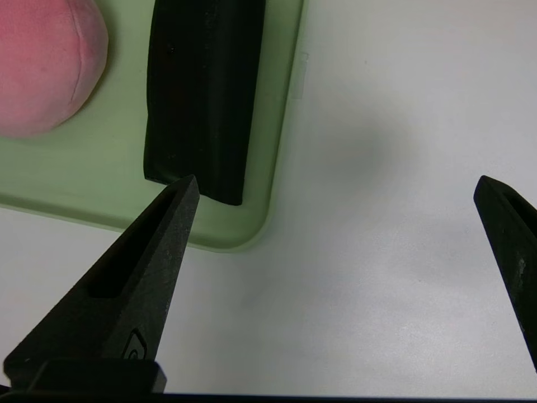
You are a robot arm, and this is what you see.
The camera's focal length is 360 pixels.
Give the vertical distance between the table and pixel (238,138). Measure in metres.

0.025 m

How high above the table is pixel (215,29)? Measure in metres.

0.040 m

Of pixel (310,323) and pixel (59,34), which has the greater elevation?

pixel (59,34)

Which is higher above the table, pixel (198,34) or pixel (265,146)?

pixel (198,34)

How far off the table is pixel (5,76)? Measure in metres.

0.068 m

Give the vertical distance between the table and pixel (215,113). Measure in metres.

0.037 m

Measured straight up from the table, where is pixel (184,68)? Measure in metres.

0.037 m

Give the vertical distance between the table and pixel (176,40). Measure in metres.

0.036 m

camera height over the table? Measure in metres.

0.242 m

